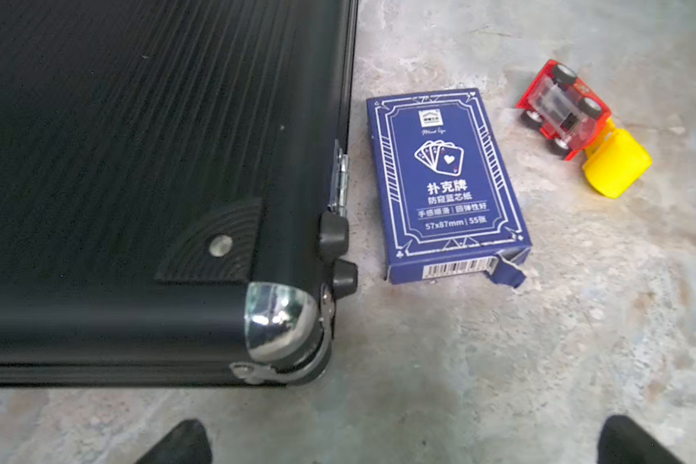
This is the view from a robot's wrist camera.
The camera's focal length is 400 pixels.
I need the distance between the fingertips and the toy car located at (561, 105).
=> 6.5 inches
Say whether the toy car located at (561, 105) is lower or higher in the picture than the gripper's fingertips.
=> higher
